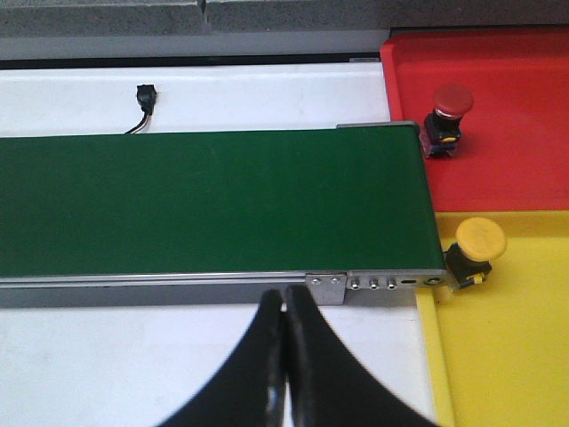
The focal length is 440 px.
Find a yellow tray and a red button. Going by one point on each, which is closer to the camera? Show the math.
Yellow tray: at (516, 356), depth ≈ 36.5 cm
Red button: at (451, 100), depth ≈ 42.2 cm
Depths: 36.5 < 42.2
Closer: yellow tray
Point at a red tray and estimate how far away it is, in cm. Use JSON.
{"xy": [507, 151], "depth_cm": 48.1}
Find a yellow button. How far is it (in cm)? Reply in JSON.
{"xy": [479, 239], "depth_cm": 34.3}
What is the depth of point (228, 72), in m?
0.57
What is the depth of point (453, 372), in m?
0.36
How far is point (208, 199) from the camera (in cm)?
38.5
